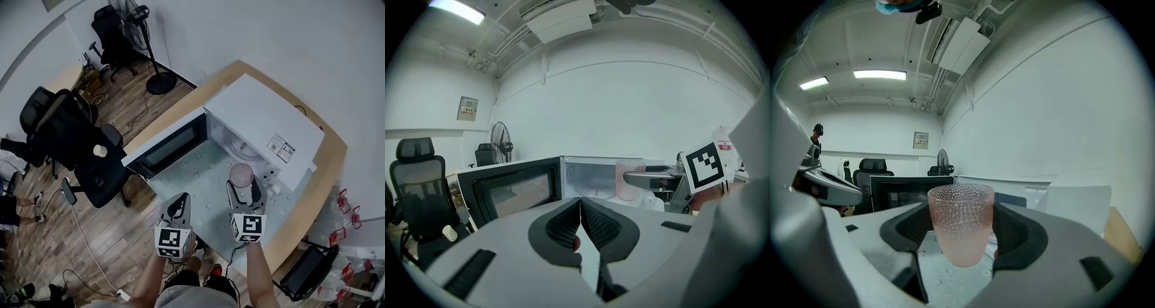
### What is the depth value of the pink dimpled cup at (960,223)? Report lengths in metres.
About 0.07m from the camera.

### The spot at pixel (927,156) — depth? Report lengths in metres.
It's roughly 2.77m from the lens.

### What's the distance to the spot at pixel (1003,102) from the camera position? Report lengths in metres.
Somewhere near 0.92m.

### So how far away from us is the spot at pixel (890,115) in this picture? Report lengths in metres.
The depth is 2.27m.

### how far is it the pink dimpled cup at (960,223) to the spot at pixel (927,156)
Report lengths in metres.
approx 2.91m

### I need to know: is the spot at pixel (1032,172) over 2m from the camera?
no

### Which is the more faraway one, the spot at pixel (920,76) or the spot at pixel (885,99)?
The spot at pixel (885,99) is deeper.

